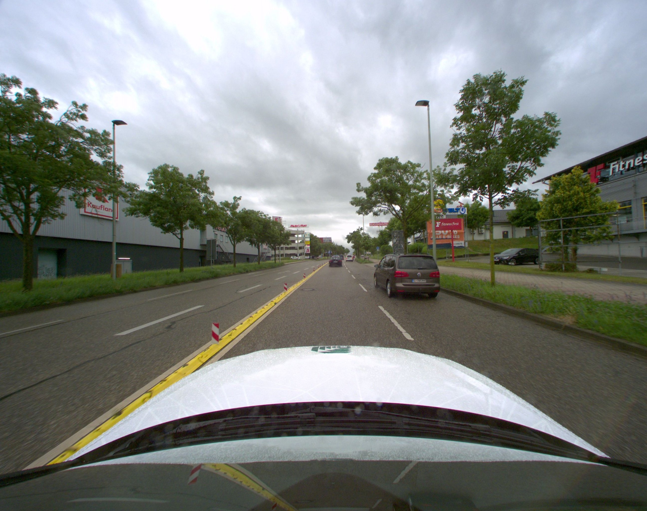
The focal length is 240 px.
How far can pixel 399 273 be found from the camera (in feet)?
25.7

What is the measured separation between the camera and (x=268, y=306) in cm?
713

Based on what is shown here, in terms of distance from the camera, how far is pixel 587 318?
187 inches

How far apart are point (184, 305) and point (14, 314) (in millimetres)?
5943

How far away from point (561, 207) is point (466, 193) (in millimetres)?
8911

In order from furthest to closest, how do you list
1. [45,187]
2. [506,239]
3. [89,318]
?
[506,239] > [45,187] > [89,318]

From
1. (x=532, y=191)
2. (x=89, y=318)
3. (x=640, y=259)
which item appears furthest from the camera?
(x=640, y=259)

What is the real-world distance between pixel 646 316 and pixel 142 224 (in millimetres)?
41118

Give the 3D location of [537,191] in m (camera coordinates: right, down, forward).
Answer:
(7.29, -2.17, 8.44)

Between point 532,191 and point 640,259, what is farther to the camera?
point 640,259

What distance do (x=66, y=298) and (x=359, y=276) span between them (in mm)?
15533

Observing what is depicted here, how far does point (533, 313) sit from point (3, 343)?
11.7 m

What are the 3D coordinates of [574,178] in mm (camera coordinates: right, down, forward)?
(13993, -4250, 13712)

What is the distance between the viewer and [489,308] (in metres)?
7.08

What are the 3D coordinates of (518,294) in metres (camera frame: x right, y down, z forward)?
(5.43, 1.14, 6.89)

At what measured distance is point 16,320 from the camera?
7328 millimetres

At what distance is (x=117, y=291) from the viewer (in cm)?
1239

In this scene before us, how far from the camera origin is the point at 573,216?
13.6m

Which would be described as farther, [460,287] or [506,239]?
[506,239]

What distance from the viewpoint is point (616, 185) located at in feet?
77.5

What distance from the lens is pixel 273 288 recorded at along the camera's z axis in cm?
1189

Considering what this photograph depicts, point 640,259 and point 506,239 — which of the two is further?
point 506,239

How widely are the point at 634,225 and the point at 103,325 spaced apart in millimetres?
35966
